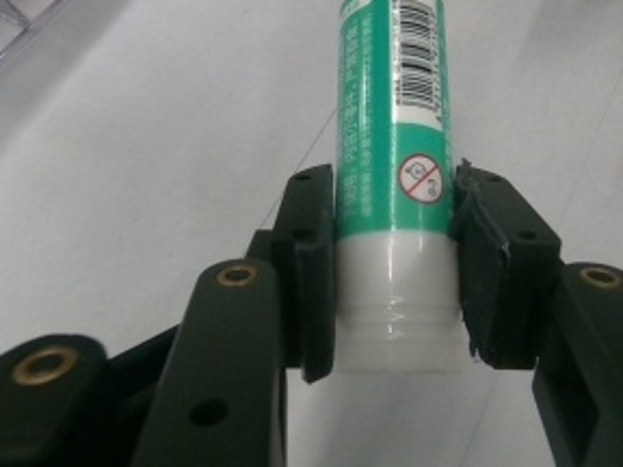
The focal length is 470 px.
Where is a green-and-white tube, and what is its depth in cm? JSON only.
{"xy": [390, 122], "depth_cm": 8.6}
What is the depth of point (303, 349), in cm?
7.7
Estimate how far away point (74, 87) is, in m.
0.175
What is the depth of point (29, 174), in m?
0.164
